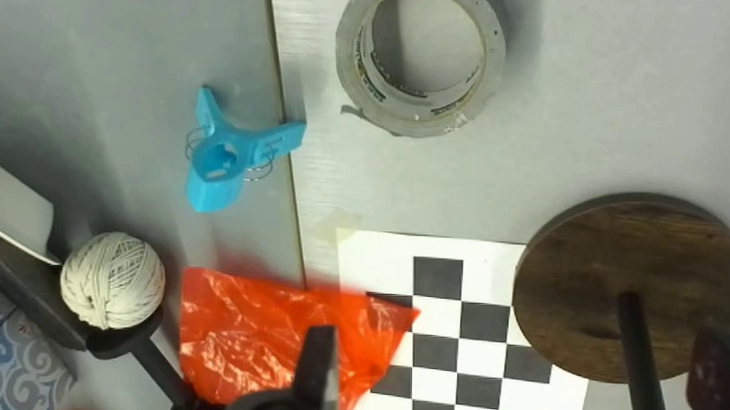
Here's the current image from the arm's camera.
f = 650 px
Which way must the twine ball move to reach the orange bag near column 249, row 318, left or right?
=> Right.
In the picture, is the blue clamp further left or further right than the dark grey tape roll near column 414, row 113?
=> Left.
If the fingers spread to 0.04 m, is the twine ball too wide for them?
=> Yes.
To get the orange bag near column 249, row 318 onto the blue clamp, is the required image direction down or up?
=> Up.
